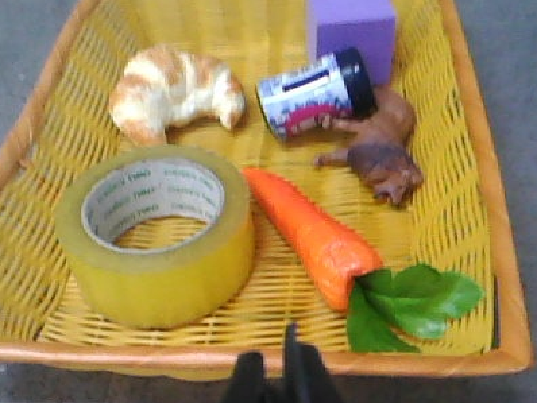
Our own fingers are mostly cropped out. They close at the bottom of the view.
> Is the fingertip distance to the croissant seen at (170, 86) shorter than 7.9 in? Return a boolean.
false
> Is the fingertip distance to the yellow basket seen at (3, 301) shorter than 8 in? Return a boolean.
false
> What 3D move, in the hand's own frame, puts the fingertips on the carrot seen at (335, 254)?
right by 1.3 in; down by 3.0 in; forward by 9.4 in
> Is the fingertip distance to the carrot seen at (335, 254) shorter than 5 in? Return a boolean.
false
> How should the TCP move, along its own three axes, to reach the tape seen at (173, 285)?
left by 2.1 in; down by 3.3 in; forward by 8.6 in
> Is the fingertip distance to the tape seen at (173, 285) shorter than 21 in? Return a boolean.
true
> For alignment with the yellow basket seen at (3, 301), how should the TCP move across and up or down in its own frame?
left by 5.8 in; down by 3.8 in
